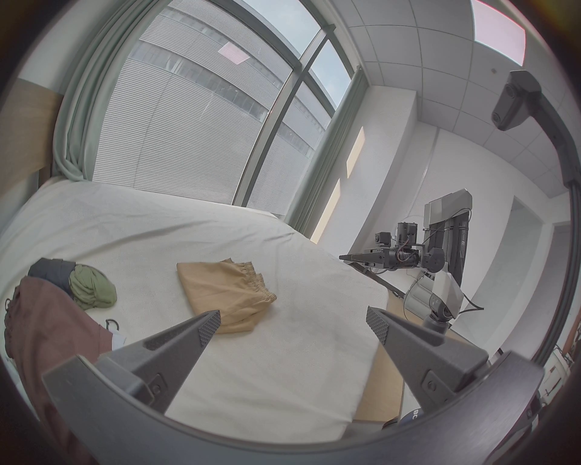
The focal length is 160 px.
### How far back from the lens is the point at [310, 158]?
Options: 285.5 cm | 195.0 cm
195.0 cm

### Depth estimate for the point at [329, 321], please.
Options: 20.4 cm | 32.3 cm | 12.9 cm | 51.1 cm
51.1 cm

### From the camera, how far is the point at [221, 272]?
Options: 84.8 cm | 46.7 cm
46.7 cm

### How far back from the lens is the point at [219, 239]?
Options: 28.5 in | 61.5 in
28.5 in

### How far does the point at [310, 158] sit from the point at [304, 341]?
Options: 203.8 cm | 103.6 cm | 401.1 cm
203.8 cm

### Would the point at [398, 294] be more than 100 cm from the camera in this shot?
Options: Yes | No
Yes

